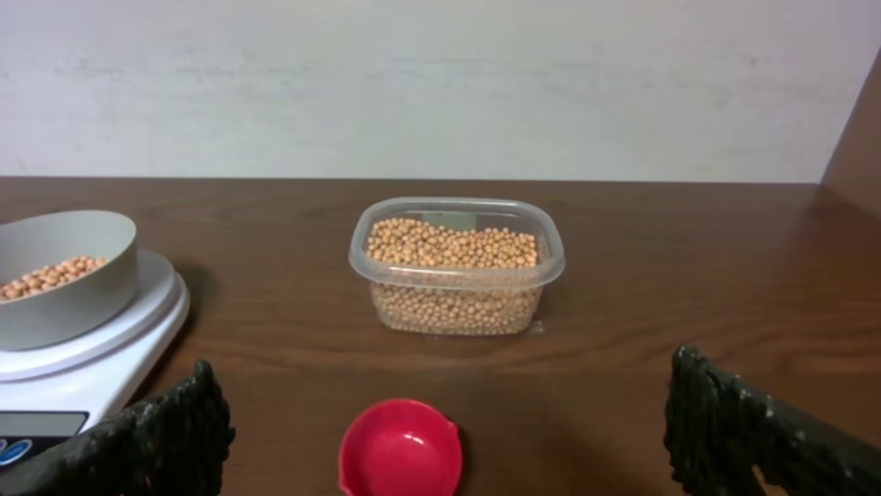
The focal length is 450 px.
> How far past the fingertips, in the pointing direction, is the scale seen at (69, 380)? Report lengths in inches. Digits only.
5.8
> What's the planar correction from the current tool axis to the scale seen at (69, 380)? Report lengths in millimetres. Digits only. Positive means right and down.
(-235, 125)
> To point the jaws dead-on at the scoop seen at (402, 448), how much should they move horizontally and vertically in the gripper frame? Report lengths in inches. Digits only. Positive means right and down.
(-0.8, 5.5)
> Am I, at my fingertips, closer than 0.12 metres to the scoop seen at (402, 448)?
no
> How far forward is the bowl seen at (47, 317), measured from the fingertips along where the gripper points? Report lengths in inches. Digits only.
6.0
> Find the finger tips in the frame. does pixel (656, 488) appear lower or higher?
lower
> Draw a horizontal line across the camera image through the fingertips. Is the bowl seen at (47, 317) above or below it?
above
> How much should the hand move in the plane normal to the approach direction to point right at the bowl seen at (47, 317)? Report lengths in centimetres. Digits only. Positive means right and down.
(-23.7, 8.0)
